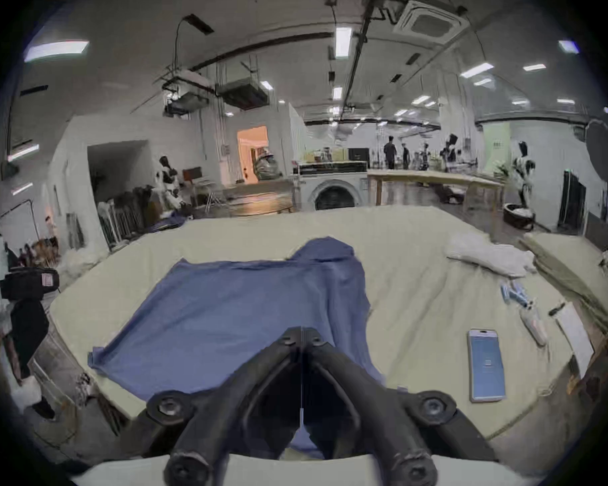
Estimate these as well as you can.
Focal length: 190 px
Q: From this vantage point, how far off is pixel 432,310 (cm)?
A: 33.0cm
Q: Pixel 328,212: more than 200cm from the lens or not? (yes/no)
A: no
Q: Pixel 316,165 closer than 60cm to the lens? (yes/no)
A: no
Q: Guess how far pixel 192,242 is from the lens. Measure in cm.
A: 82.8cm
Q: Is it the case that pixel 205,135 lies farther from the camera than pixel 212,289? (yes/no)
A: yes
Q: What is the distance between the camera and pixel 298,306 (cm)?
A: 40.2cm
